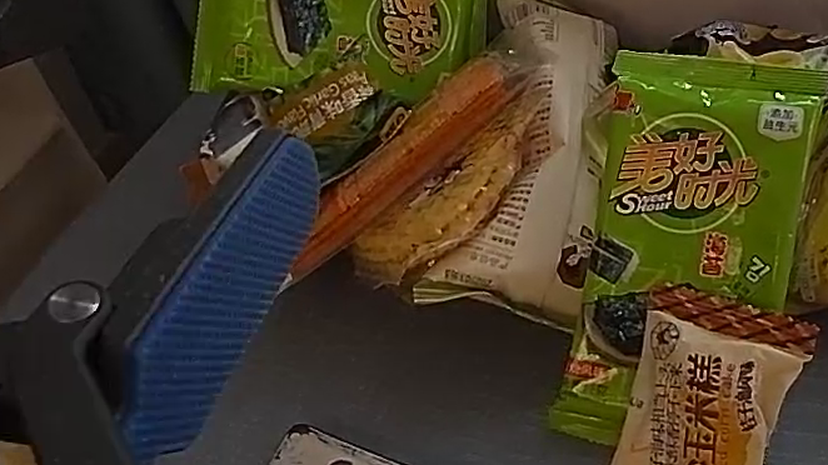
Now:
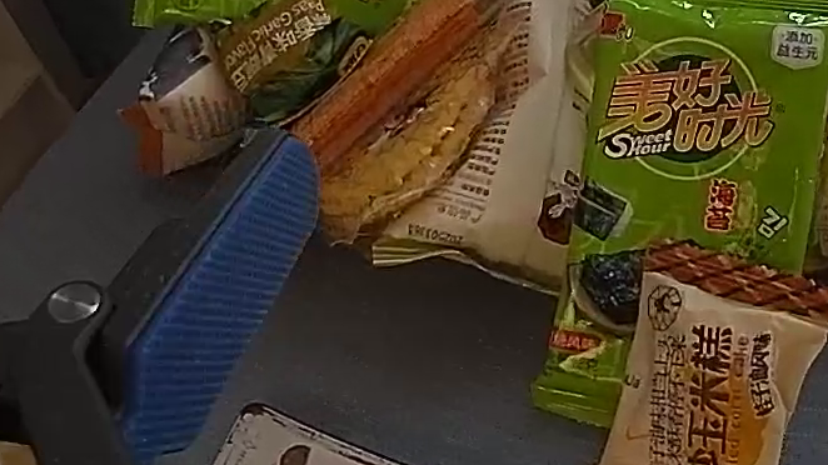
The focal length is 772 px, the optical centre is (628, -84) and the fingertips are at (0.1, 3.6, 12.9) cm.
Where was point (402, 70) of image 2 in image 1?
[439, 138]
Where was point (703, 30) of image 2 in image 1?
[700, 107]
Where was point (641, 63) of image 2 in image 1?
[647, 134]
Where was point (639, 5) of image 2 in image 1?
[646, 85]
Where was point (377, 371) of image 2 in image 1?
[412, 397]
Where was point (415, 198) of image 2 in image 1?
[451, 247]
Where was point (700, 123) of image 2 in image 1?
[697, 185]
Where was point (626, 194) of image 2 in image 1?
[633, 245]
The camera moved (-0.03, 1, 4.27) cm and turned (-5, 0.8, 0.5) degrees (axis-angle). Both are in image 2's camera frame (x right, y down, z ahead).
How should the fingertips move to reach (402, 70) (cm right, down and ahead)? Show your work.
Same point in image 1: (439, 138)
Lens distortion: small
With the camera's turn undone = (439, 138) rotated by (5, -0.8, -0.5) degrees = (433, 69)
Shift in x = 433 − 402 = 31 px
Pixels from centre = 433 − 628 = -195 px
Depth = (focal length × move right − pixels from centre × move ahead) / shift = (772 × (-0.03) − (-195) × 4.27) / 31 = (-23.16 − (-832.65)) / 31 = 809.49 / 31 = 26.1 cm
Right of the camera ≈ -8.0 cm
Down from the camera ≈ 5.4 cm
From the fingertips = (right, down, depth) − fingertips = (-8.0, 5.4, 26.1) − (0.1, 3.6, 12.9) = (-8.1, 1.8, 13.2) cm
Between the fingers? no
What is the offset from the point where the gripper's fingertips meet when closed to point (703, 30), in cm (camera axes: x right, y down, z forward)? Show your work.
Same point in image 1: (700, 107)
Lens distortion: too large to triangulate
Depth ≈ 22.9 cm
Right of the camera = (x − centre x) × depth / focal length = (703 − 628) × 22.9 / 772 = 2.2 cm
Down from the camera = (y − centre y) × depth / focal length = (30 − (-84)) × 22.9 / 772 = 3.4 cm
From the fingertips = (right, down, depth) − fingertips = (2.2, 3.4, 22.9) − (0.1, 3.6, 12.9) = (2.1, -0.2, 10.0) cm
Between the fingers? no
